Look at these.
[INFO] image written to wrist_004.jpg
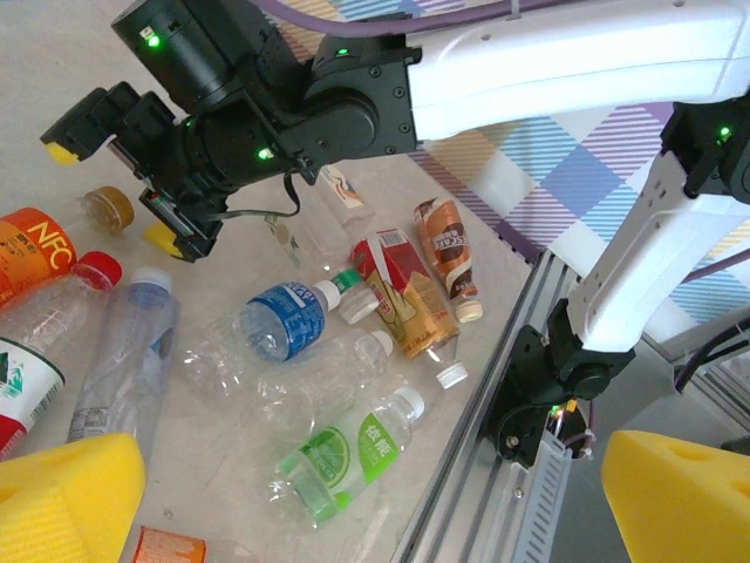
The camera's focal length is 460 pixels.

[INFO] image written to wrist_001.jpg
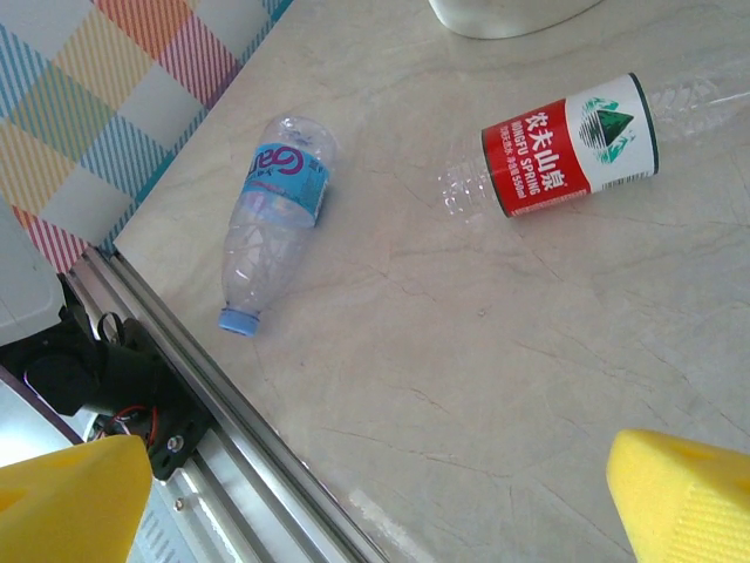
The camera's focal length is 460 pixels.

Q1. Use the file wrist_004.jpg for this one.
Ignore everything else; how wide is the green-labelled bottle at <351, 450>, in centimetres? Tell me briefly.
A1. It's about 5.4 centimeters across.

